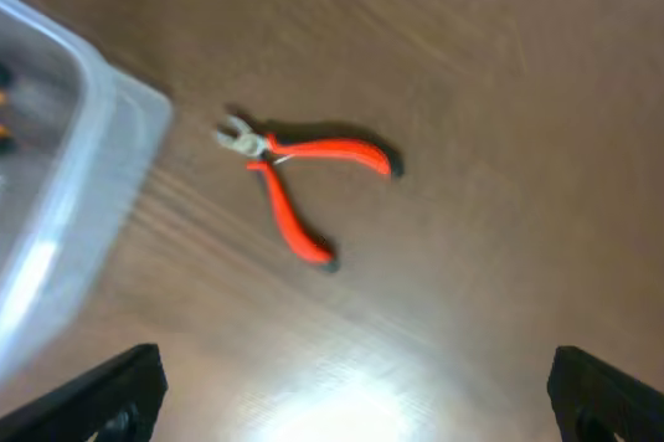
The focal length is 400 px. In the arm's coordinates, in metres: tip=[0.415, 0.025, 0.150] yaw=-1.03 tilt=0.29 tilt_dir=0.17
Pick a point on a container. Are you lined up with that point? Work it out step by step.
Container: pixel (85, 117)
Where the gripper would land: (325, 231)
Gap right in the picture ≈ -0.140 m
Gap up in the picture ≈ 0.069 m
Picture right, in the arm's axes = (cos(yaw), sin(yaw)) = (cos(-1.03), sin(-1.03)) = (0.515, -0.857)
Picture up, in the arm's axes = (-sin(yaw), cos(yaw)) = (0.857, 0.515)
Move = gap right × picture right + gap up × picture up = -0.140 × (0.515, -0.857) + 0.069 × (0.857, 0.515) = (-0.013, 0.156) m
Target = tip + move = (0.415, 0.025) + (-0.013, 0.156) = (0.402, 0.181) m
Distance to move = √((-0.013)² + 0.156²) = 0.157 m
Lined up (within 0.02 m)? 0.157 ≥ 0.02, so no
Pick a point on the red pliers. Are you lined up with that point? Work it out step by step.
Red pliers: pixel (266, 148)
Where the gripper would land: (325, 231)
Gap right in the picture ≈ -0.035 m
Gap up in the picture ≈ 0.052 m
Picture right, in the arm's axes = (cos(yaw), sin(yaw)) = (cos(-1.03), sin(-1.03)) = (0.515, -0.857)
Picture up, in the arm's axes = (-sin(yaw), cos(yaw)) = (0.857, 0.515)
Move = gap right × picture right + gap up × picture up = -0.035 × (0.515, -0.857) + 0.052 × (0.857, 0.515) = (0.027, 0.057) m
Target = tip + move = (0.415, 0.025) + (0.027, 0.057) = (0.442, 0.082) m
Distance to move = √(0.027² + 0.057²) = 0.063 m
Lined up (within 0.02 m)? 0.063 ≥ 0.02, so no
